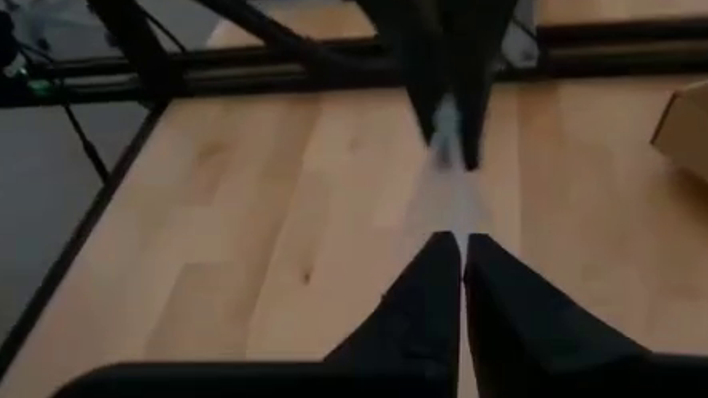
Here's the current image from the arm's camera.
[request] For this photo, is the spot at pixel 528,334 or the spot at pixel 114,208 closer to the camera?
A: the spot at pixel 114,208
B: the spot at pixel 528,334
[reply] B: the spot at pixel 528,334
[request] Depth of the spot at pixel 82,16 minus depth of the spot at pixel 604,125?
A: 2.89 metres
B: 1.81 metres
[reply] B: 1.81 metres
[request] What depth would a depth sensor at the camera report for the spot at pixel 120,189?
A: 1.18 metres
B: 4.91 metres
C: 0.58 metres
D: 2.41 metres
[reply] C: 0.58 metres
[request] I'd like the distance from the camera to the spot at pixel 646,143.
A: 0.45 metres
B: 0.24 metres
[reply] A: 0.45 metres
[request] Need depth of the spot at pixel 175,181 from the camera.
A: 2.58 metres
B: 0.56 metres
C: 1.55 metres
D: 0.94 metres
[reply] B: 0.56 metres
[request] How far is the spot at pixel 120,189 to the spot at pixel 82,16?
A: 3.07 metres
B: 2.09 metres
[reply] B: 2.09 metres
